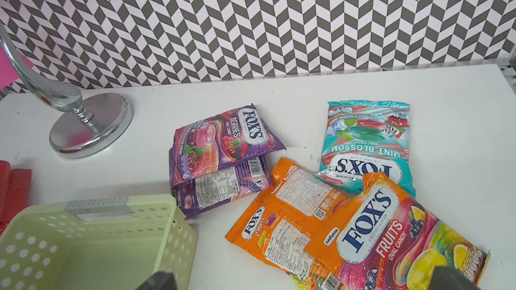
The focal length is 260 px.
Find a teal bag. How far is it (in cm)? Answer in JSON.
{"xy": [366, 141], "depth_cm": 39.8}
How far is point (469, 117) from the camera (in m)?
0.435
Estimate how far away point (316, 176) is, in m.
0.391
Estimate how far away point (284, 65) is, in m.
0.576
